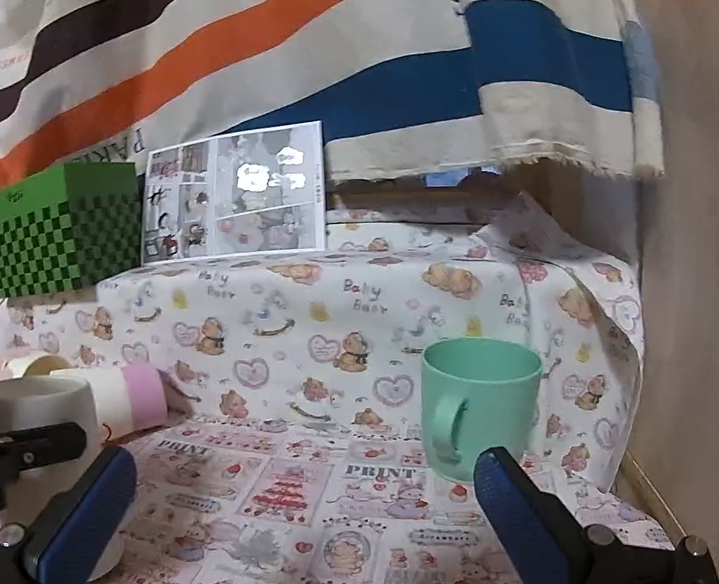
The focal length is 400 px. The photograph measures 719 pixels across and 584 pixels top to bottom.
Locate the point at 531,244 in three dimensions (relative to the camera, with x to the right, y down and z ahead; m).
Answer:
(0.179, -0.052, 0.389)

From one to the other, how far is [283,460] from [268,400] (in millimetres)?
76

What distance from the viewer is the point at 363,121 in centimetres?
37.7

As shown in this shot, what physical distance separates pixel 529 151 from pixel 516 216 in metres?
0.186

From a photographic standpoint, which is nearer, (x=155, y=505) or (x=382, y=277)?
(x=155, y=505)

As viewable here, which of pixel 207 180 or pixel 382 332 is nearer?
pixel 382 332

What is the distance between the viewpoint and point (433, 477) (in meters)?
0.276

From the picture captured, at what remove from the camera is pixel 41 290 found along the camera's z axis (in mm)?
336

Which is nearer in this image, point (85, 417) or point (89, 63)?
point (85, 417)

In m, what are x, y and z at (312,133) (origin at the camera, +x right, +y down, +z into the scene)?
(-0.050, -0.186, 0.441)

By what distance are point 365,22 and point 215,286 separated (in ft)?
0.934

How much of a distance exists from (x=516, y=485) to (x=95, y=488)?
0.330ft

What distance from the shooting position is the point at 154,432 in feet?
1.099

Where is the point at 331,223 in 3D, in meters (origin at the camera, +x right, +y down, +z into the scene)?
(-0.030, -0.076, 0.439)

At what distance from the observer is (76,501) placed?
6.3 centimetres

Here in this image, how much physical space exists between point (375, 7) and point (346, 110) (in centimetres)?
11.9

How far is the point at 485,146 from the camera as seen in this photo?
12.51 inches

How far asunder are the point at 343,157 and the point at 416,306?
186mm

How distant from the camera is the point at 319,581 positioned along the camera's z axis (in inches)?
7.00

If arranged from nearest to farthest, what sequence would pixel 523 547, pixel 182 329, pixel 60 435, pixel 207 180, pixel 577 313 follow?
1. pixel 523 547
2. pixel 60 435
3. pixel 577 313
4. pixel 182 329
5. pixel 207 180

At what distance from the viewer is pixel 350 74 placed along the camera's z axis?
0.356 m

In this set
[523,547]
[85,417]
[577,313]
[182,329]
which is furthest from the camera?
[182,329]

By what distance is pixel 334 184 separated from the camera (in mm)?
442
